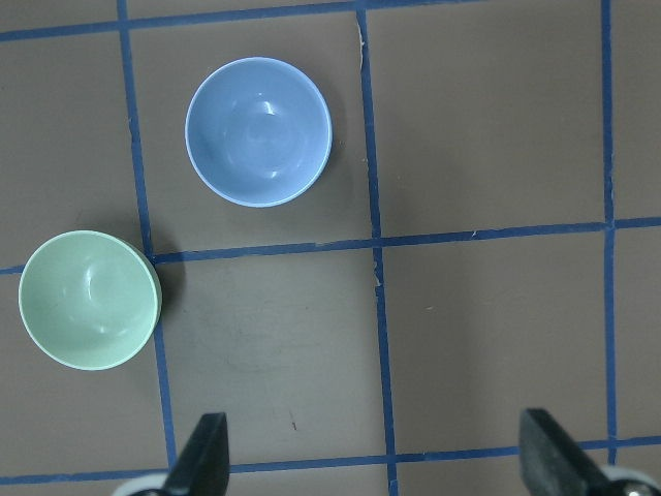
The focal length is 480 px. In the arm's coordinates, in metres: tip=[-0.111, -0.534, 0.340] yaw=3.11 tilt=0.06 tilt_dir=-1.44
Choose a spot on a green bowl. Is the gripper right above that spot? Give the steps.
Green bowl: at (88, 288)
Where the gripper would land: (351, 286)
Offset right in the image ≈ -0.275 m
Offset up in the image ≈ 0.004 m
Image right, in the arm's axes = (cos(yaw), sin(yaw)) = (cos(3.11), sin(3.11)) = (-1.000, 0.032)
Image up, in the arm's axes = (-sin(yaw), cos(yaw)) = (-0.032, -1.000)
Move = offset right · image right + offset up · image up = -0.275 · (-1.000, 0.032) + 0.004 · (-0.032, -1.000) = (0.275, -0.013) m
New position = tip + move = (-0.111, -0.534) + (0.275, -0.013) = (0.164, -0.547) m
Distance to move = √(0.275² + (-0.013)²) = 0.275 m
Lined up (within 0.02 m)? 0.275 ≥ 0.02, so no
